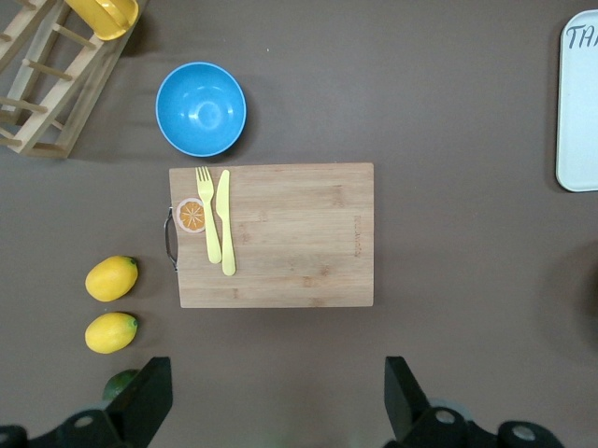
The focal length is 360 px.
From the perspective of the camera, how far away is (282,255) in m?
0.60

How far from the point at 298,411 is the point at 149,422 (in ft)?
1.94

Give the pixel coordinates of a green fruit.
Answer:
(120, 383)

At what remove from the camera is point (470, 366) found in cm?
63.0

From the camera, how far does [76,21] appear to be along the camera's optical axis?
56.3 cm

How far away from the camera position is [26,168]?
60.4 centimetres

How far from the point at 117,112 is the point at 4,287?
37.6cm

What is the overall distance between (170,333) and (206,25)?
1.693 feet

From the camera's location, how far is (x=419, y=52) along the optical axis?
55.4 cm

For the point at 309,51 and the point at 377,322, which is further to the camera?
the point at 377,322

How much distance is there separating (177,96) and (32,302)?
17.88 inches

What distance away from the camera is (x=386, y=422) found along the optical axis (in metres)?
0.65

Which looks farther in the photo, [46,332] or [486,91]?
[46,332]

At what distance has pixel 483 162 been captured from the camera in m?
0.58

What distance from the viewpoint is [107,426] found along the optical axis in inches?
4.01

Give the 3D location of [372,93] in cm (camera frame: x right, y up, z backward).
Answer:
(11.0, 21.0, -56.6)

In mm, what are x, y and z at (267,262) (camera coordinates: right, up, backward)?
(-57, -58, -600)
